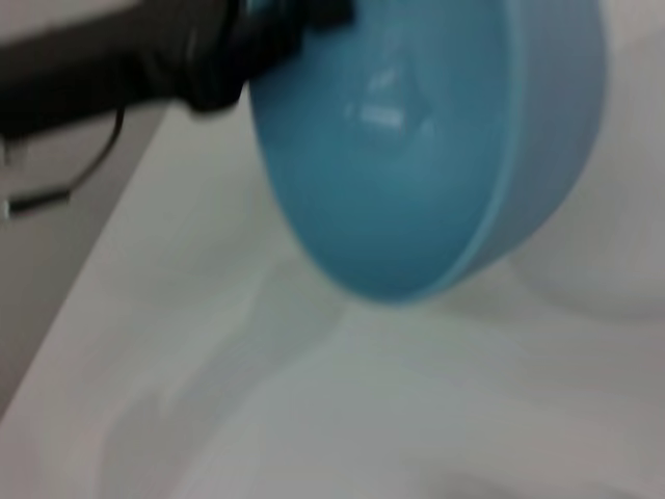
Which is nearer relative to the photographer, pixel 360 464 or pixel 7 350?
pixel 360 464

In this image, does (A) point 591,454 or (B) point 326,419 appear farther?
(B) point 326,419

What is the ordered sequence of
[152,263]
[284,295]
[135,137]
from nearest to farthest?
[284,295]
[152,263]
[135,137]

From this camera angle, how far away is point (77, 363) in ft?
2.052

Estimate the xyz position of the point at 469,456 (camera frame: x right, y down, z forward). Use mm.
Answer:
(57, 90, 278)

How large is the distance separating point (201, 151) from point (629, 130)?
0.465 meters

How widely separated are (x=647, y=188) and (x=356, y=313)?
16.9cm

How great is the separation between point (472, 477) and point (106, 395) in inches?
14.93

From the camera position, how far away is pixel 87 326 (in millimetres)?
653

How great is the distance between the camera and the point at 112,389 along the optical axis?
1.791ft

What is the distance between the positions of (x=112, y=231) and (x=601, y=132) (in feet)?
1.911

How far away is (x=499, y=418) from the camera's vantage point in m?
0.276

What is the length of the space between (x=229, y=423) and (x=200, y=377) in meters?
0.061

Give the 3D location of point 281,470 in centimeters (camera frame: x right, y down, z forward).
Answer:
(-3.3, 12.3, 35.5)

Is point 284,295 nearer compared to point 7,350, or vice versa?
point 284,295

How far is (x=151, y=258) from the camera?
2.045 feet

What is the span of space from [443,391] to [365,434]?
0.050m

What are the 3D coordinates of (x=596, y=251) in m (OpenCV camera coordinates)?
(0.114, 0.000, 0.282)

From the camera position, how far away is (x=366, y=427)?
0.326m

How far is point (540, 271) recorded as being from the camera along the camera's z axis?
297 mm

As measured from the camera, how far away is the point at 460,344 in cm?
30.9

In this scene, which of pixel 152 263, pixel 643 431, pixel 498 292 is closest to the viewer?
pixel 643 431

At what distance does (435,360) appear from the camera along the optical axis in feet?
1.035
